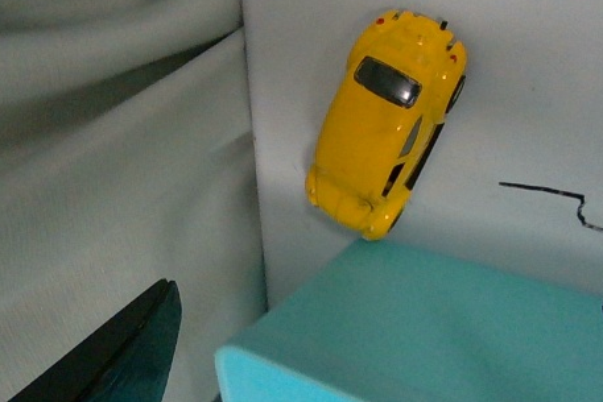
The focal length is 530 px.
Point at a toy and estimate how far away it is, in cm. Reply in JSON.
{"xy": [388, 121], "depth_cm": 20.4}
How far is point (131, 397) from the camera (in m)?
0.081
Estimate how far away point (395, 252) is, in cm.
26.3
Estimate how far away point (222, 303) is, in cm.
29.7
